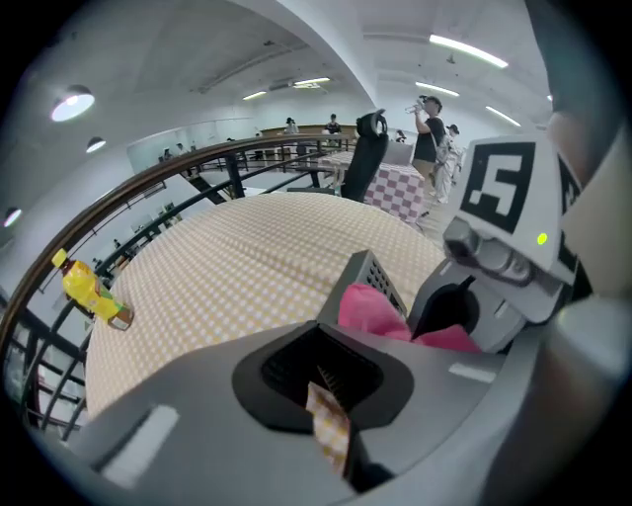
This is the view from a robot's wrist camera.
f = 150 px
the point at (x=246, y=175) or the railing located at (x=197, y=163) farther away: the point at (x=246, y=175)
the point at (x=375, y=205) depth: 149 cm
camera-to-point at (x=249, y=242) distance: 38 cm
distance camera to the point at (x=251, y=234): 41 cm
